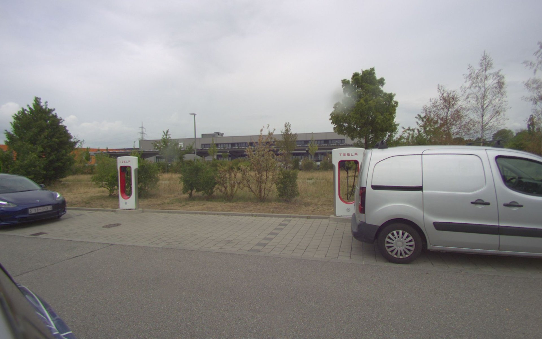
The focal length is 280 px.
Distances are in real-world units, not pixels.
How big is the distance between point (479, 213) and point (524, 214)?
0.52 m

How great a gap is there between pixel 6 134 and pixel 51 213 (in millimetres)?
14368

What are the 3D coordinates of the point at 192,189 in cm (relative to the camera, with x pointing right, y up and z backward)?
(-291, -77, -1096)

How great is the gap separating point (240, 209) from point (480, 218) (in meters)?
6.31

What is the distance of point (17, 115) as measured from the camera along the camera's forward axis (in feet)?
57.6

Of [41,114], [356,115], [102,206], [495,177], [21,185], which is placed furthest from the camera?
[41,114]

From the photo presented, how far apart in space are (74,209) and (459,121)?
22.7 metres

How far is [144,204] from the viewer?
10.3m

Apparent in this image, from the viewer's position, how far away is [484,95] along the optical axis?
2236 centimetres

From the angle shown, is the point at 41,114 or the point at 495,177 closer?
the point at 495,177

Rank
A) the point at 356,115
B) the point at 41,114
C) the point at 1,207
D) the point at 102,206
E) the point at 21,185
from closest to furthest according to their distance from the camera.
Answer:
the point at 1,207
the point at 21,185
the point at 102,206
the point at 356,115
the point at 41,114

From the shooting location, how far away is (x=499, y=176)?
152 inches

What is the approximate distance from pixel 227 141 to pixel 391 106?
66528 millimetres

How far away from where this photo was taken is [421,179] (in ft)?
13.7

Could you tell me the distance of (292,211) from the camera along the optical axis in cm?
839

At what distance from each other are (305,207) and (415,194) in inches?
205

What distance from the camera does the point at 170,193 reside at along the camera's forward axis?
511 inches

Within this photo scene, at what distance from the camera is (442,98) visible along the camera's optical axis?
20.4 metres

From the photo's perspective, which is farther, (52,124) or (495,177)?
(52,124)

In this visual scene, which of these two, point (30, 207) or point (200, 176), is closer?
point (30, 207)

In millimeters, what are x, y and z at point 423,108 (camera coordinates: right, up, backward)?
(11563, 4307, -20775)

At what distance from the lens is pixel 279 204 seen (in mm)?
9565

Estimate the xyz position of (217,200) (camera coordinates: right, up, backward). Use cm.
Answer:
(-189, -118, -1079)
